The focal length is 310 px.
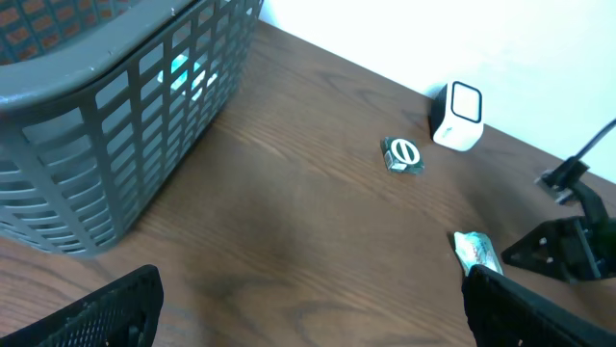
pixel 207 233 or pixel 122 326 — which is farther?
pixel 207 233

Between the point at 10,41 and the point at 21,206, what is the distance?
289mm

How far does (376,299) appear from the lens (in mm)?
409

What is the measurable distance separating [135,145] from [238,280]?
0.197 metres

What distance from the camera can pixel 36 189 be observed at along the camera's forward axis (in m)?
0.191

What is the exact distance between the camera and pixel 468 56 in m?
0.645

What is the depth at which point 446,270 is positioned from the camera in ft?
1.543

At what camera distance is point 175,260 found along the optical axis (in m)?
0.357

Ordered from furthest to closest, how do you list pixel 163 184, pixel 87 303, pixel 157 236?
pixel 163 184, pixel 157 236, pixel 87 303

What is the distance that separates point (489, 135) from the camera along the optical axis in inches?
28.34

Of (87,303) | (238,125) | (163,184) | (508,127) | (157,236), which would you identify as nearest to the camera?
(87,303)

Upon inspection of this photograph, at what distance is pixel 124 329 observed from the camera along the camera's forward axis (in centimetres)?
8.4

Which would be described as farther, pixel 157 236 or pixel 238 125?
pixel 238 125

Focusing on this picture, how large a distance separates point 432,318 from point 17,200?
1.489 feet

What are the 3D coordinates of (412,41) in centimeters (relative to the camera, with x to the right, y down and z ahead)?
(21.1, -27.6, 65.2)

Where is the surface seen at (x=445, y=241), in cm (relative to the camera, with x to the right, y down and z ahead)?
(21.5, 10.9, 50.1)

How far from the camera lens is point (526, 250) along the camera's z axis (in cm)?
38.3

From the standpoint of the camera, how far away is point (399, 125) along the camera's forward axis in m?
0.633

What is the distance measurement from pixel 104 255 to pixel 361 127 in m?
0.446

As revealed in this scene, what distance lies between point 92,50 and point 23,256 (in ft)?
0.952

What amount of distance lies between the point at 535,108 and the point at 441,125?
0.262 m

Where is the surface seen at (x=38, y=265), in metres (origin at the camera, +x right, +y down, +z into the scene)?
(-0.276, 0.093, 0.313)

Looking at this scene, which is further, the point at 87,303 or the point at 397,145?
the point at 397,145
